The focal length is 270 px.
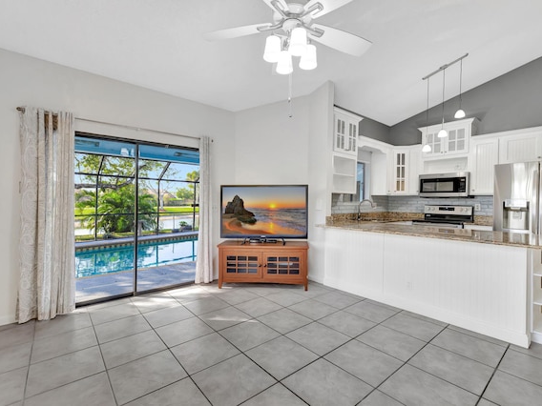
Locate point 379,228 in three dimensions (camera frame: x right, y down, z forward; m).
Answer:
(1.39, 0.32, 3.42)

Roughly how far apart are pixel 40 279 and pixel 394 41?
4715mm

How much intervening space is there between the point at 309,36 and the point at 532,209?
3809 mm

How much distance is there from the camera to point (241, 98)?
4.06 metres

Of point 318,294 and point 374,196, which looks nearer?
point 318,294

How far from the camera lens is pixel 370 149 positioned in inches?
207

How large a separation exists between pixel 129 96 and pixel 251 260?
106 inches

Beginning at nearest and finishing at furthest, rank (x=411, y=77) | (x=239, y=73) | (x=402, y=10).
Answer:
(x=402, y=10) < (x=239, y=73) < (x=411, y=77)

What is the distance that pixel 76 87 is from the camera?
3.03 meters

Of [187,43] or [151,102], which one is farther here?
[151,102]

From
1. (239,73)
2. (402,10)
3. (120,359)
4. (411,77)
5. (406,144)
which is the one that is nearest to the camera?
(120,359)

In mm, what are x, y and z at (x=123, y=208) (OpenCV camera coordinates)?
(-3574, 127, 6488)

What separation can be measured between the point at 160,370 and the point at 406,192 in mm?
5064

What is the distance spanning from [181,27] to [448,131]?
4.64m

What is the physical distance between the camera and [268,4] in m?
1.52

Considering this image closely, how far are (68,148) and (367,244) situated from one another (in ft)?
12.2

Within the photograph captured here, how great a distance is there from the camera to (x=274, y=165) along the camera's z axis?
4375mm

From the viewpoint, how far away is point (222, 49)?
9.64ft

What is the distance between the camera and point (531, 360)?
6.96ft

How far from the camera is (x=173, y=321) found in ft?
9.23

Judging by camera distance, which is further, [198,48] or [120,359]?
[198,48]

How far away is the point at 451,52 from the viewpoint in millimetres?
3613

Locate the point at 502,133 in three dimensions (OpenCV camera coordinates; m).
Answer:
(3.67, -1.10, 4.21)
